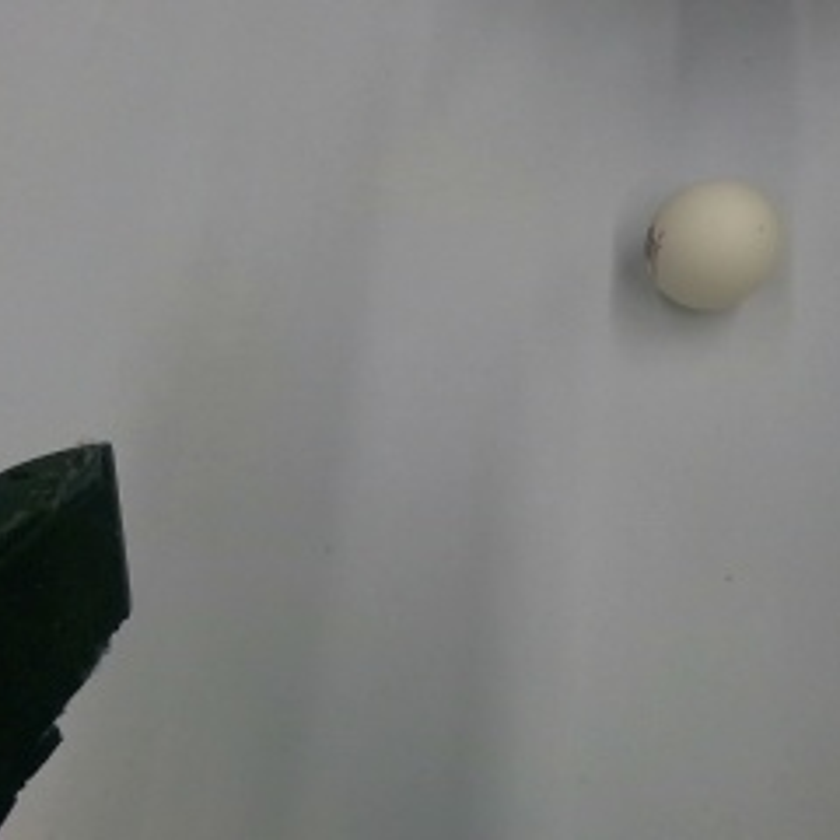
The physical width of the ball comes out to 40 mm.
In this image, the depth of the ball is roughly 226 mm.
